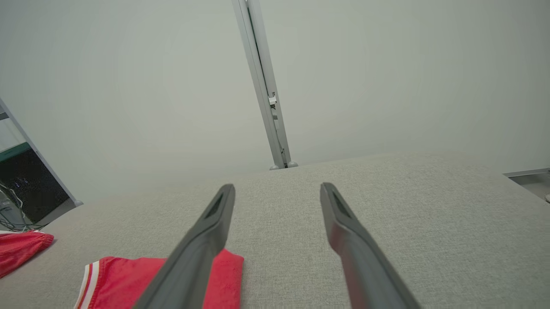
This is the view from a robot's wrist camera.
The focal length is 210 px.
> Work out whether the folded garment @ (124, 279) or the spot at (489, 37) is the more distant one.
the spot at (489, 37)
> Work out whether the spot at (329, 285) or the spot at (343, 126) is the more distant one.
the spot at (343, 126)
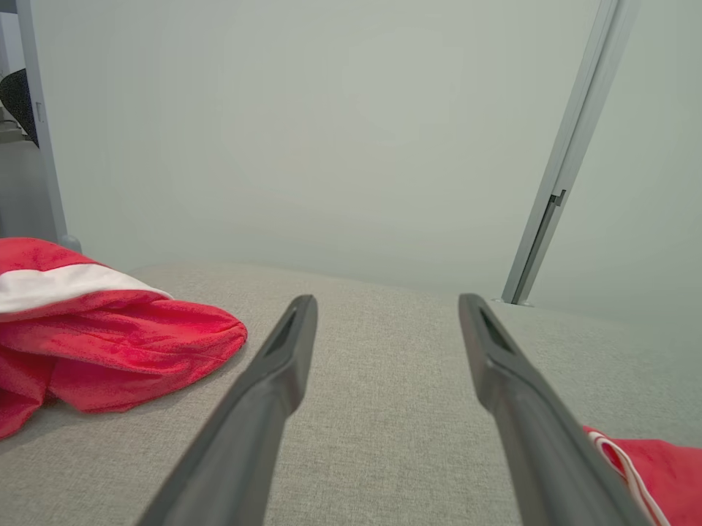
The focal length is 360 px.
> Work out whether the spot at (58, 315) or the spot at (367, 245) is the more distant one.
the spot at (367, 245)
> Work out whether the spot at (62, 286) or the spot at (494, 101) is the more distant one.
the spot at (494, 101)
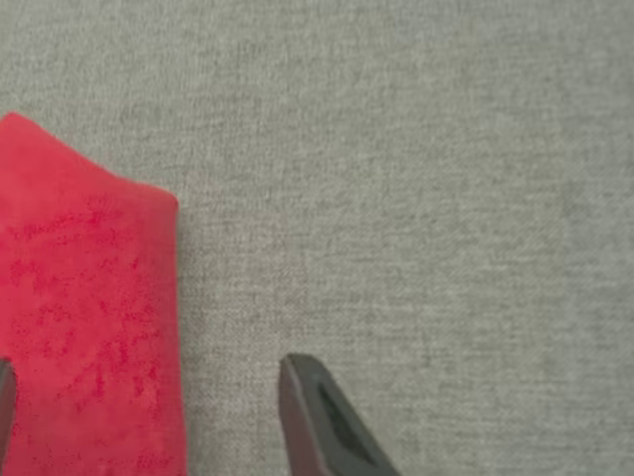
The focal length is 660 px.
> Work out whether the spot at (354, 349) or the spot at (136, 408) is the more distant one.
the spot at (354, 349)
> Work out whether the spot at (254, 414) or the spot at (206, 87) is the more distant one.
the spot at (206, 87)
